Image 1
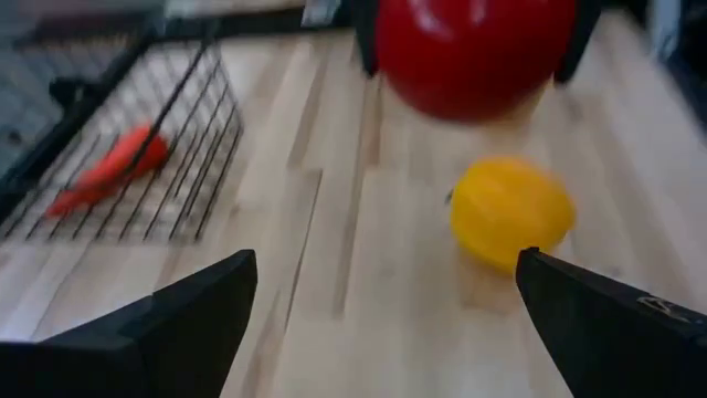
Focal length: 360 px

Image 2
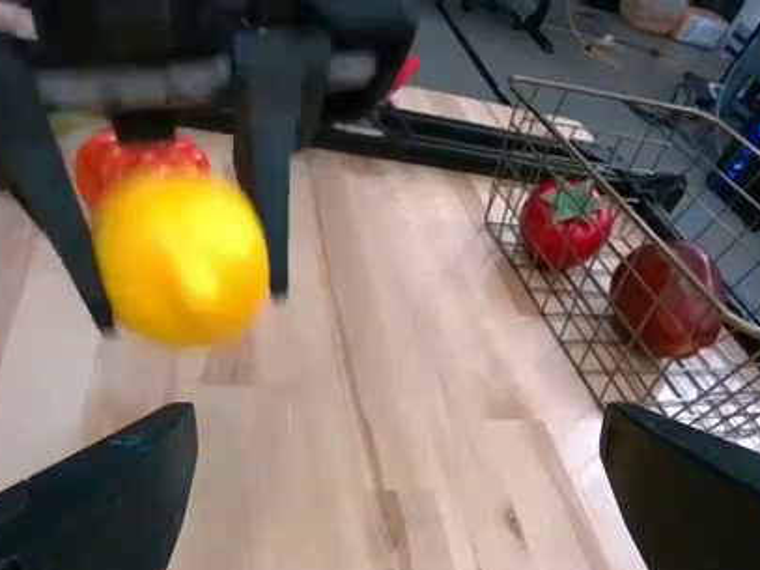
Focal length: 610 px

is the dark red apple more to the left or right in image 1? right
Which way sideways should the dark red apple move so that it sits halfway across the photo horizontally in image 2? left
